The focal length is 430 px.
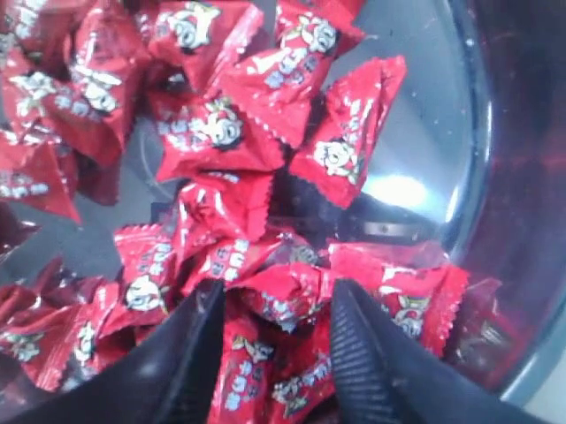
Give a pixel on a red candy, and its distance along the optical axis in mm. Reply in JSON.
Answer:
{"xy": [283, 300], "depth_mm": 129}

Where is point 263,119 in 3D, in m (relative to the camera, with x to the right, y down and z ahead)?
(-0.005, -0.021, 0.124)

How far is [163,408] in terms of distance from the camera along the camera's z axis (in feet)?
0.200

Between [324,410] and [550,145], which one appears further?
[324,410]

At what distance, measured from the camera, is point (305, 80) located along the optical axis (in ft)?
0.408

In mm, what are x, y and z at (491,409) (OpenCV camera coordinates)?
(30, 31, 63)

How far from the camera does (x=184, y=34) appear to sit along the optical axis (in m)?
0.120

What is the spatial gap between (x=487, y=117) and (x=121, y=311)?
12.6 cm

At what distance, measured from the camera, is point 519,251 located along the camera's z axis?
0.126 m

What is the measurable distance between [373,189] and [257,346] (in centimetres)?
6.5

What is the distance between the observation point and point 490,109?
0.134 meters

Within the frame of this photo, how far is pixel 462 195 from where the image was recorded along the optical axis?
14.1cm

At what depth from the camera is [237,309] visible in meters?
0.139

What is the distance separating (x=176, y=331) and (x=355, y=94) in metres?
0.080

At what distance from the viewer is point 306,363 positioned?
0.460ft

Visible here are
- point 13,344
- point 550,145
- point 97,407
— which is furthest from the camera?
point 13,344

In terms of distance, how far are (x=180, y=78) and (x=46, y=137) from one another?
4.2 cm
